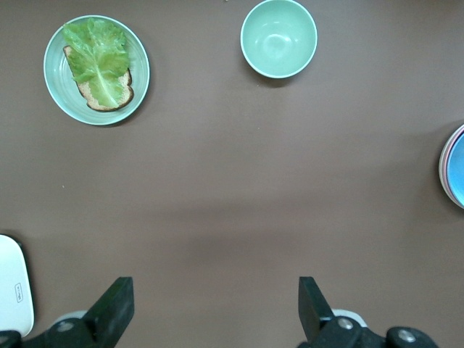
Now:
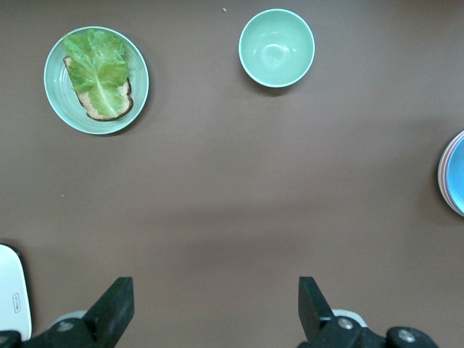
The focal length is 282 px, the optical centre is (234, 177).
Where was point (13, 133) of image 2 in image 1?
[13, 123]
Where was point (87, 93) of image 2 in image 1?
[87, 84]
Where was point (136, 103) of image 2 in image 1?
[137, 93]
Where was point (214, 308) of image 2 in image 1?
[215, 299]
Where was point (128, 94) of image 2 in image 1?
[129, 84]
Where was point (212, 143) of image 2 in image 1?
[213, 134]
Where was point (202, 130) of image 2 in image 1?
[203, 121]
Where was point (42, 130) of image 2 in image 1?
[42, 120]
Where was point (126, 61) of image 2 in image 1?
[126, 51]
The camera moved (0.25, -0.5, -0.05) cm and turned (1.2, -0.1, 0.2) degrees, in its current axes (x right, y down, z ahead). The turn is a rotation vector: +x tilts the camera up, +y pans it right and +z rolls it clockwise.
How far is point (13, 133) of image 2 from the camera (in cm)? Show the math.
In image 1: (13, 123)
Lens distortion: small
Corrected for the turn = (13, 123) rotated by (-1.2, 0.1, -0.2) degrees = (14, 130)
Shift in y = 130 - 133 = -3 px, too small to triangulate
Estimated depth ≈ 56.8 cm
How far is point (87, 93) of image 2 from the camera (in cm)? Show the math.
In image 1: (87, 84)
Lens distortion: small
Corrected for the turn = (87, 84) rotated by (-1.2, 0.1, -0.2) degrees = (88, 91)
Shift in y = 91 - 93 = -2 px, too small to triangulate
Estimated depth ≈ 53.3 cm
